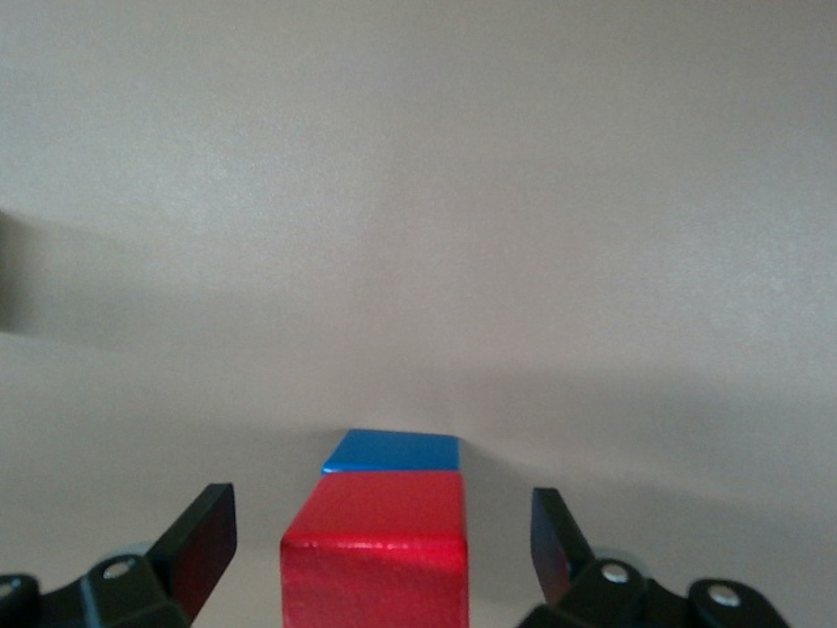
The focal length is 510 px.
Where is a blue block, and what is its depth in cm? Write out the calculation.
Position in the image: (392, 452)
Edge pixels: (332, 452), (460, 448)
Size in the image = √((460 - 332)² + (452 - 448)²) = 128 px
True size ≈ 5.4 cm
Depth = focal length · true size / size in the image = 510 · 5.4 / 128 = 21.5 cm
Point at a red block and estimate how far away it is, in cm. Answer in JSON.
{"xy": [374, 556], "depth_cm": 13.4}
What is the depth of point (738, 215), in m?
0.217
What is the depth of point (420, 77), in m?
0.222
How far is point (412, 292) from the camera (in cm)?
22.8
